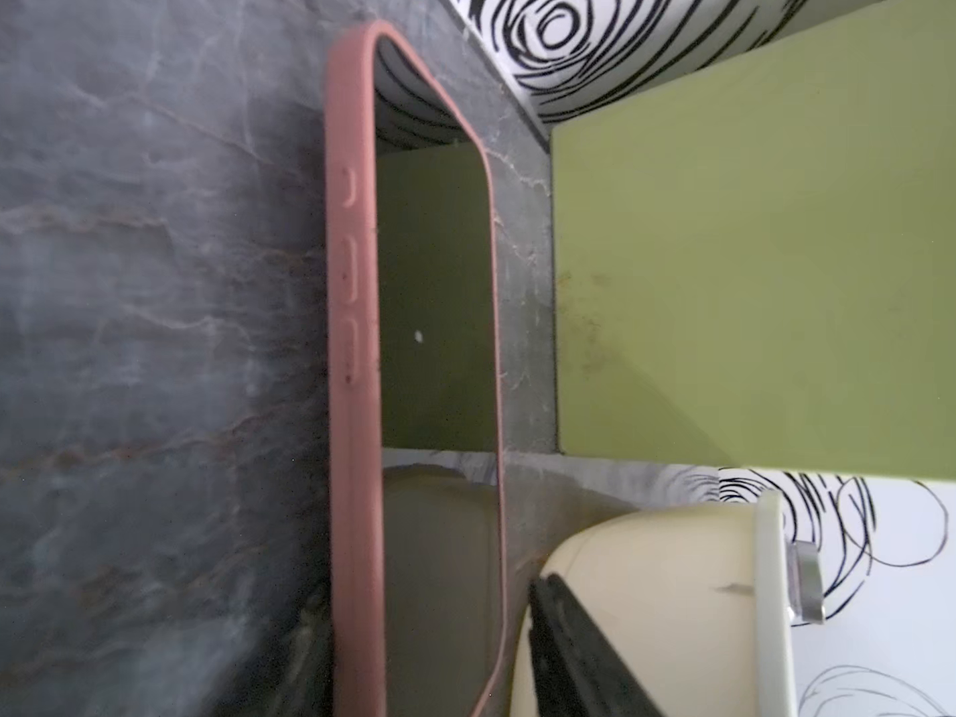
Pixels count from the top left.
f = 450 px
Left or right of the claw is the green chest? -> right
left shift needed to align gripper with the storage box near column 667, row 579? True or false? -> false
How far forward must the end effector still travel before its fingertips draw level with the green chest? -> 3.7 inches
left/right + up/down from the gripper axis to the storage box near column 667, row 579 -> right by 2.7 inches, then down by 1.3 inches
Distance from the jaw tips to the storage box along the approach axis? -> 1.1 inches
